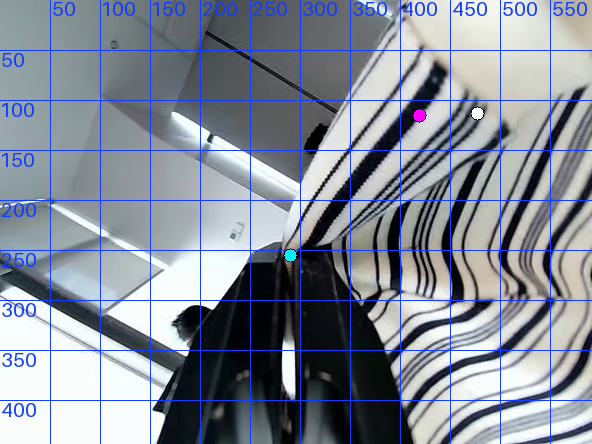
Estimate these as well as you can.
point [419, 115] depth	7 centimeters
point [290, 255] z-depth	8 centimeters
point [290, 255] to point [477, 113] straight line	6 centimeters
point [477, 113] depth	7 centimeters
